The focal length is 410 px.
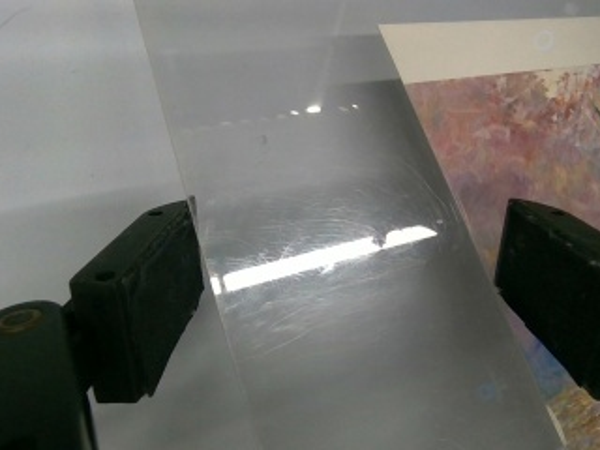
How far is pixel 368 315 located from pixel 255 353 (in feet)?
0.124

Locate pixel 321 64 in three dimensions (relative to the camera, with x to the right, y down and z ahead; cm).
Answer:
(0.8, -5.7, 14.4)

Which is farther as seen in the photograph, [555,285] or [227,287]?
[227,287]

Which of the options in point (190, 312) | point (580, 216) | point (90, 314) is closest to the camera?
point (90, 314)

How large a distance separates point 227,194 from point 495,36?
0.353ft

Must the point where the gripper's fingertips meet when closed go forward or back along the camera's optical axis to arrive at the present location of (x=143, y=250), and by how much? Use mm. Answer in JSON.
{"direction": "back", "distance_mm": 37}

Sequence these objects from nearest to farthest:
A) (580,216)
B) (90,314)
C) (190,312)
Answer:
(90,314) → (190,312) → (580,216)

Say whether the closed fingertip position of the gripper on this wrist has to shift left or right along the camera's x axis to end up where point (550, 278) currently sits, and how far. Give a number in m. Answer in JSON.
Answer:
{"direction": "right", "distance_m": 0.034}

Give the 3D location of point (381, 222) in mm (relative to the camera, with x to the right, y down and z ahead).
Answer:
(28, -1, 140)

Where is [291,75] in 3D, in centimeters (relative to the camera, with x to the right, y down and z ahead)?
(-0.3, -5.1, 13.9)

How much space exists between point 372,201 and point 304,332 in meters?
0.050

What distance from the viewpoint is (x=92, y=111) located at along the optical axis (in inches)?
4.63

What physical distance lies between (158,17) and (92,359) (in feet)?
0.346

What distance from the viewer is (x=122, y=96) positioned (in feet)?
0.397

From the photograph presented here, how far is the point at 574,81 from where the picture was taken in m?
0.141

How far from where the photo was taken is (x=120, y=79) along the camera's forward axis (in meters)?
0.122

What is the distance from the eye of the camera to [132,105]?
0.121m

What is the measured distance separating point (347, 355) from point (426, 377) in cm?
2.9

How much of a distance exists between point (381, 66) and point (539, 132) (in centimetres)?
6.1

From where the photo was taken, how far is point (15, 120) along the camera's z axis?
0.365 feet

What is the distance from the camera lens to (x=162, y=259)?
0.263 feet

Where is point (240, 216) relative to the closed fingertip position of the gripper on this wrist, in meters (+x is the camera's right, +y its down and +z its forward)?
(-0.034, -0.010, 0.013)

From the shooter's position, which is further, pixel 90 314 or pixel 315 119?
pixel 315 119

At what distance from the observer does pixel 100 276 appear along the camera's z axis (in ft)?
0.224

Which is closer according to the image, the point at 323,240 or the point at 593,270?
the point at 593,270

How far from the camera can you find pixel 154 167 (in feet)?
0.394

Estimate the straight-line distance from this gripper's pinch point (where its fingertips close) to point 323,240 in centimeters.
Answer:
2.1
